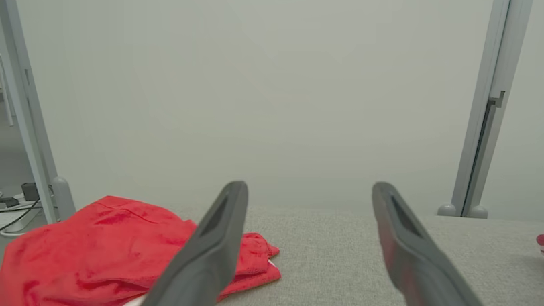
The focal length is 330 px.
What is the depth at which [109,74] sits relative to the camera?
76.5 centimetres

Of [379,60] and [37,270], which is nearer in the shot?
[37,270]

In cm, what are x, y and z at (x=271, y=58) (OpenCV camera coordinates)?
(0.1, -18.9, 67.7)

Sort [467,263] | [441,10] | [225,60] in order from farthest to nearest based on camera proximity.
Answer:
[225,60]
[441,10]
[467,263]

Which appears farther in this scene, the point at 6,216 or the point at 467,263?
the point at 6,216

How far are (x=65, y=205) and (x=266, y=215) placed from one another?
0.691 m

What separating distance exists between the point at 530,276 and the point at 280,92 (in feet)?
1.749

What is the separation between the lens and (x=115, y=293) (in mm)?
277

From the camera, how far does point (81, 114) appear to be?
815 mm

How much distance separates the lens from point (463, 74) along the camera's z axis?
0.601 metres

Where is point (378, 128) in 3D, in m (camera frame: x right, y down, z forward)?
(0.226, -0.052, 0.672)

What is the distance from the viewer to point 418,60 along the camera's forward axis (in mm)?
613

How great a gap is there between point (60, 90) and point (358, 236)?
75.3 centimetres

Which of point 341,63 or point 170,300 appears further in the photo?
point 341,63

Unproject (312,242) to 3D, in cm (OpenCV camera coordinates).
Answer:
(4.8, 10.6, 37.8)

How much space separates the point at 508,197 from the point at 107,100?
92.2 centimetres

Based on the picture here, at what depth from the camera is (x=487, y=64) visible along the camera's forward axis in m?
0.588

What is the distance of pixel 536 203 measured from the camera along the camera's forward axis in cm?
64.4

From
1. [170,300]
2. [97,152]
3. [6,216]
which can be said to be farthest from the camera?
[6,216]

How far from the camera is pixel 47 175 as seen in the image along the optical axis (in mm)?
980

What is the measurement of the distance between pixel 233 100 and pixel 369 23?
317 mm

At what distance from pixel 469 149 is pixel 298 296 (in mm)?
550

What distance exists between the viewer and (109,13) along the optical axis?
0.719 metres
